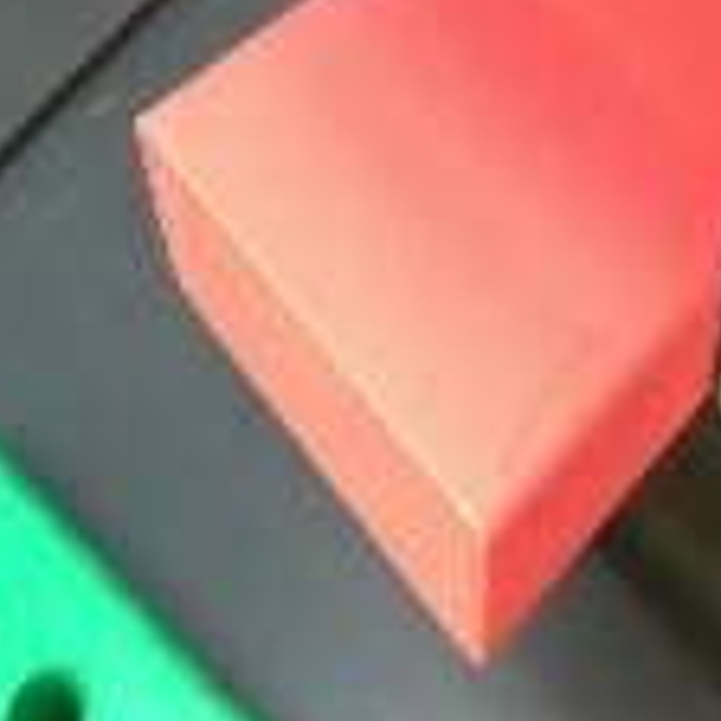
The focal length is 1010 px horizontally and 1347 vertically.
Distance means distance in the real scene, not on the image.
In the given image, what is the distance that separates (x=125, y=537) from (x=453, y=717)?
0.117 meters

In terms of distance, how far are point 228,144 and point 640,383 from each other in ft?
0.192

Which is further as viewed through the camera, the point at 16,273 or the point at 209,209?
the point at 16,273

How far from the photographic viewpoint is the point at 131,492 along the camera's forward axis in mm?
346

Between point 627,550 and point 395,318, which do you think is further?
point 627,550

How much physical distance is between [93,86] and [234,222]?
298 mm

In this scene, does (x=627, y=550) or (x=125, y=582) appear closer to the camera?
(x=627, y=550)

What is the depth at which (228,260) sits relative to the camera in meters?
0.135

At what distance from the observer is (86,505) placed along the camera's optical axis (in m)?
0.348

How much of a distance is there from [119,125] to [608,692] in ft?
0.793

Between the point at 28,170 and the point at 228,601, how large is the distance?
15.8 centimetres

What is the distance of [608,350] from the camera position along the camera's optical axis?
0.386 ft

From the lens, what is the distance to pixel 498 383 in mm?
116

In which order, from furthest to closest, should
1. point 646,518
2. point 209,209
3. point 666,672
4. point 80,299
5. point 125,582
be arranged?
1. point 80,299
2. point 125,582
3. point 666,672
4. point 646,518
5. point 209,209

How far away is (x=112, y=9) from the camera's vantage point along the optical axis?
15.90 inches

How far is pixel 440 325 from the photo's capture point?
4.74 inches

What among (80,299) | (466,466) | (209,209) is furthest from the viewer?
(80,299)

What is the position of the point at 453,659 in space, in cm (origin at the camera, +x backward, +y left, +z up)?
(-30.2, -2.8, -6.8)

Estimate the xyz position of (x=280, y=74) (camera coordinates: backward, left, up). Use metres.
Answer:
(-0.142, 0.011, 0.029)

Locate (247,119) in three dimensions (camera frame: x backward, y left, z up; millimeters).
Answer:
(-139, 14, 24)

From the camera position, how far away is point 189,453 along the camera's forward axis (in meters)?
0.346

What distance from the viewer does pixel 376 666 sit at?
30.7 centimetres
